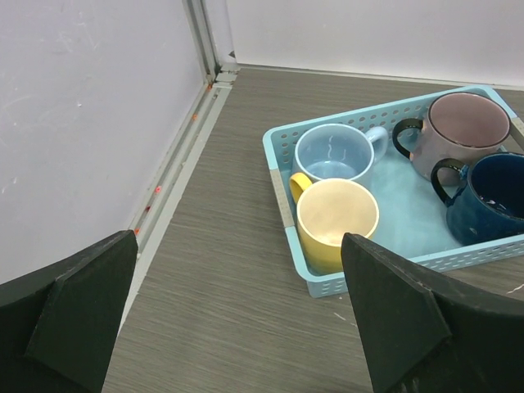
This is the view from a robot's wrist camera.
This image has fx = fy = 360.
Q1. fingertips to the navy mug near (510,198), forward component along the gripper's axis only?
A1. About 17.6 cm

Q2. fingertips to the mauve mug near (464,126), forward component along the gripper's axis only?
A2. About 24.7 cm

Q3. fingertips to the light blue basket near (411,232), forward component along the gripper's axis only?
A3. About 16.4 cm

Q4. fingertips to the light blue mug near (339,151), forward component along the gripper's axis only?
A4. About 25.4 cm

Q5. fingertips to the cream-yellow mug near (336,204), forward component along the gripper's axis only?
A5. About 14.8 cm

